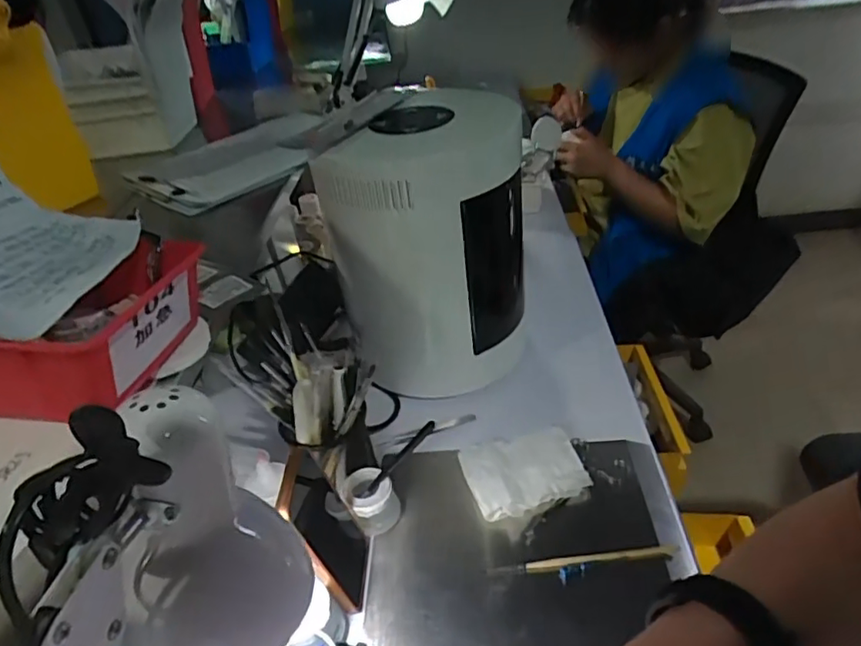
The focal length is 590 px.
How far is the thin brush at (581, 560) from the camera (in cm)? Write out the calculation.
Opposite edges: (486, 572), (676, 550)
Actual size parallel to the image plane ≈ 17.2 cm
Size in the image = √((676 − 486)² + (572 − 550)²) = 191 px
Distance = focal length × actual size / size in the image = 590 × 17.2 / 191 = 53.1 cm
